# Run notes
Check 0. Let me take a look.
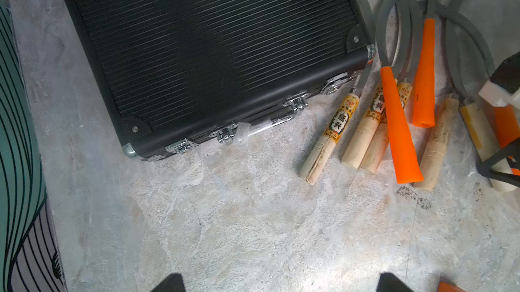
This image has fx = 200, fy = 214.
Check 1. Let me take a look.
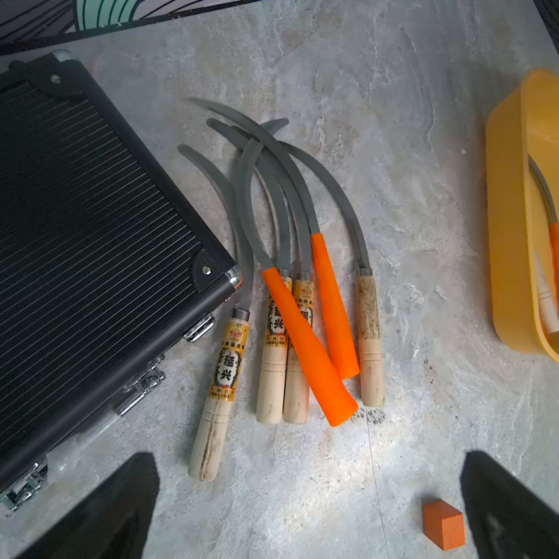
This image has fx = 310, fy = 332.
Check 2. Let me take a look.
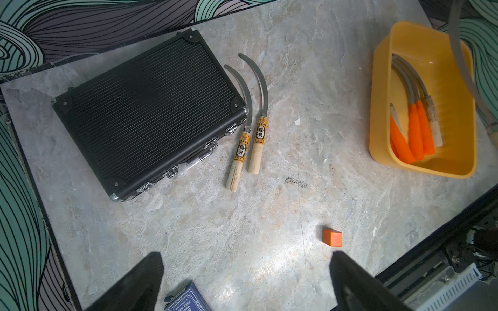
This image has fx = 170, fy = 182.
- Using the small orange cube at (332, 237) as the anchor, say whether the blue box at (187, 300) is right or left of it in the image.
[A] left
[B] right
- [A]
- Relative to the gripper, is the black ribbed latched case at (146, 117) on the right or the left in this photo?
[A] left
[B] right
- [A]
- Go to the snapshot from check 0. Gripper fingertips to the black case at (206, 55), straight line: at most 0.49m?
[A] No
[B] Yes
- [B]
